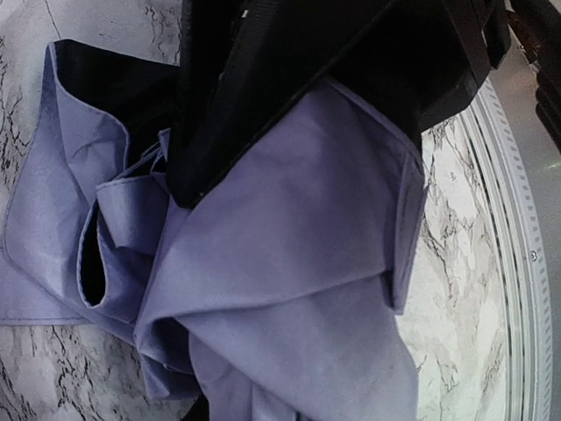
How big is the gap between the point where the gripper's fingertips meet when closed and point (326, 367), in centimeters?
5.1

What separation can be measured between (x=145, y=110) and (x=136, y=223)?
1.98 inches

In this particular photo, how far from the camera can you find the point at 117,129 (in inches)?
3.18

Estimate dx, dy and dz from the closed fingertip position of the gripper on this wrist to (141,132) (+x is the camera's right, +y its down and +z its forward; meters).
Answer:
(-0.052, -0.083, 0.001)

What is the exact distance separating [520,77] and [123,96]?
0.541m

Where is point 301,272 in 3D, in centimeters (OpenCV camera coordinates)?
(0.3, 1.0, 5.2)

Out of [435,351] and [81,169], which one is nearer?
[81,169]

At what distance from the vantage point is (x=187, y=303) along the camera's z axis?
0.051 m

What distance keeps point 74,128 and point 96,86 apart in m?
0.023

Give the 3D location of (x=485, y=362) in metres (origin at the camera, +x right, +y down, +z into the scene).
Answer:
(0.134, 0.099, 0.152)

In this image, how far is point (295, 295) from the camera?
51mm

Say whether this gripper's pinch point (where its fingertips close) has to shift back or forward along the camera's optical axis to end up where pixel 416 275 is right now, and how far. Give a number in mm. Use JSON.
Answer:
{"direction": "forward", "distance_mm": 48}

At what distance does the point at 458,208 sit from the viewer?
0.169 metres

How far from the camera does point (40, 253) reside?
0.077 metres

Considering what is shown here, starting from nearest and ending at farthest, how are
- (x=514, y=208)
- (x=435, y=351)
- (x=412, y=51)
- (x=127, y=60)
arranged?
(x=412, y=51) < (x=127, y=60) < (x=435, y=351) < (x=514, y=208)

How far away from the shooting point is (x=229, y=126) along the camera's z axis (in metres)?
0.055

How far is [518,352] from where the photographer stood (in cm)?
17.6

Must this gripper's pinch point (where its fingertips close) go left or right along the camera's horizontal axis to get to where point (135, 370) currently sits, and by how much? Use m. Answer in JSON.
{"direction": "left", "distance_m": 0.053}

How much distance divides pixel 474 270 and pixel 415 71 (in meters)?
0.150

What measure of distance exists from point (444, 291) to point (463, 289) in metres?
0.020

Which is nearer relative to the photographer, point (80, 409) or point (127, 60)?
point (80, 409)

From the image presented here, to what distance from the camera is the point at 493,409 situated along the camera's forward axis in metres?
0.149

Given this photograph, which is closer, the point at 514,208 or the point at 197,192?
the point at 197,192

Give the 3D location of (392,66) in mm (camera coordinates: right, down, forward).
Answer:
(26, -37, 63)

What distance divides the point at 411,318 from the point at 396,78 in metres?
0.116

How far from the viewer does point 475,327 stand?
153 mm

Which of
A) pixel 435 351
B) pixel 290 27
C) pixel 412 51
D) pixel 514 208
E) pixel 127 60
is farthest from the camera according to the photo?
pixel 514 208
